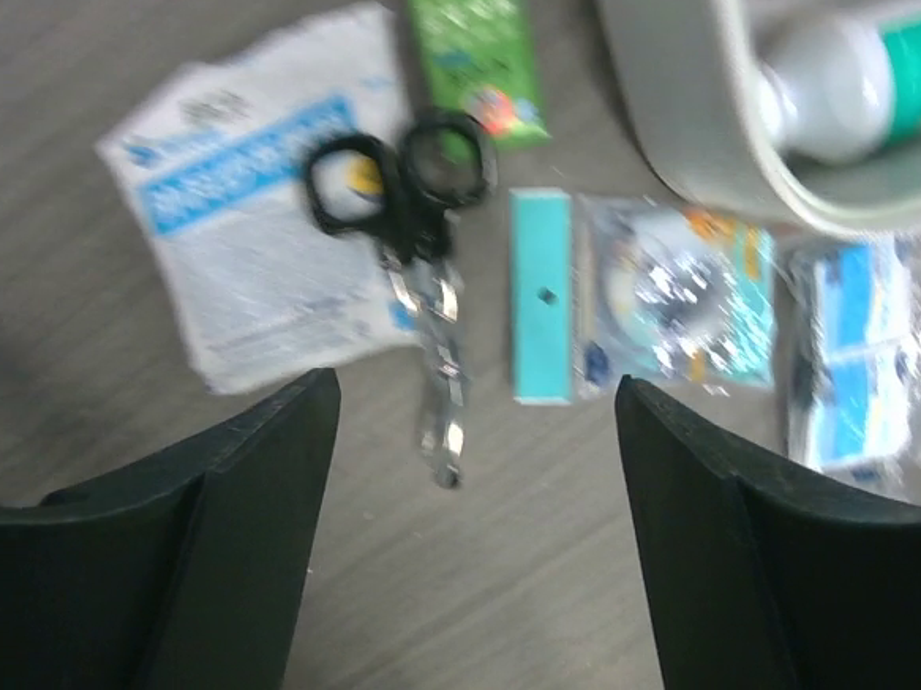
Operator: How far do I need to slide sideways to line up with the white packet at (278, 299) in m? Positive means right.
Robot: -0.068
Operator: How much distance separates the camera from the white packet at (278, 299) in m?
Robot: 0.212
